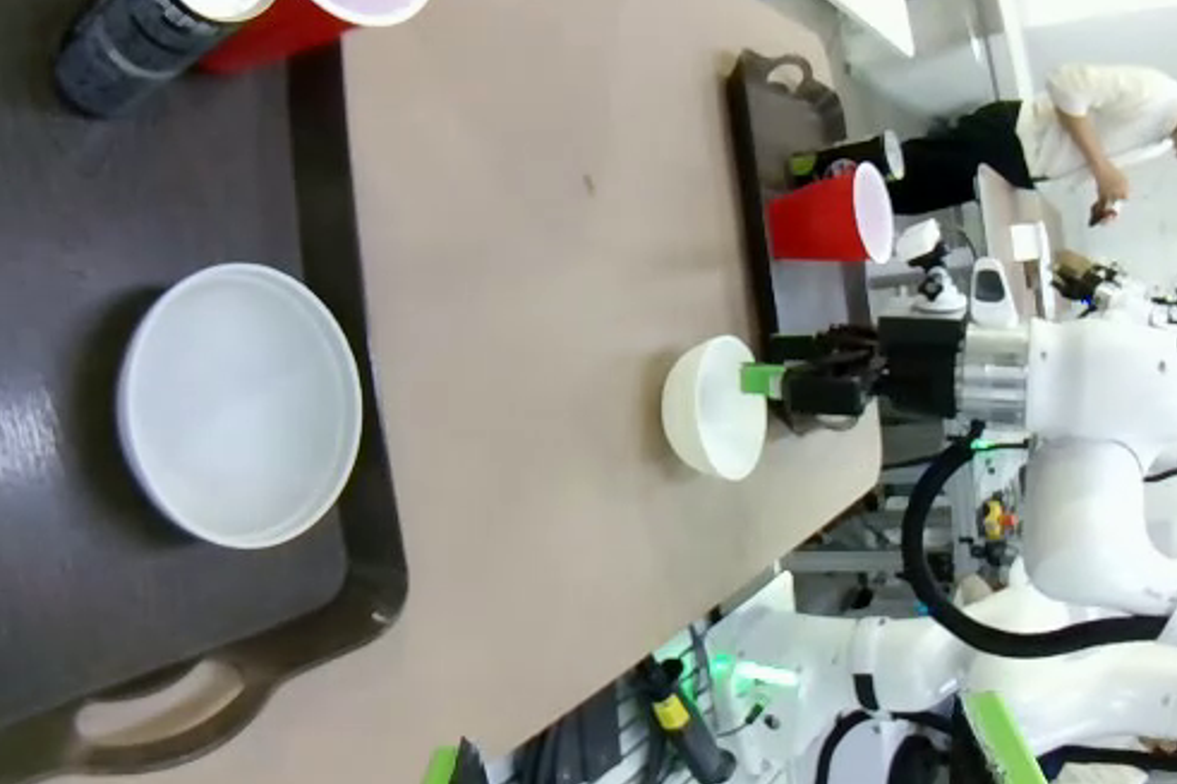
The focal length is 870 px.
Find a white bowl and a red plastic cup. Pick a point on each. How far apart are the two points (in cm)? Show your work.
White bowl: pixel (238, 380), depth ≈ 36.1 cm
Red plastic cup: pixel (830, 221), depth ≈ 80.7 cm
Difference in the image plane ≈ 39.0 cm
Depth difference = 80.7 - 36.1 = 44.6 cm
Distance = sqrt(difference in the image plane^2 + depth difference^2) = sqrt(39.0^2 + 44.6^2) = 59.2 cm
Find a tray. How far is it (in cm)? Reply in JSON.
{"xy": [63, 595], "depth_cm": 29.1}
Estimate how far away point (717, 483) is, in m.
0.782
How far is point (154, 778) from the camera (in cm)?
32.9
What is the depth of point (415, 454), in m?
0.480
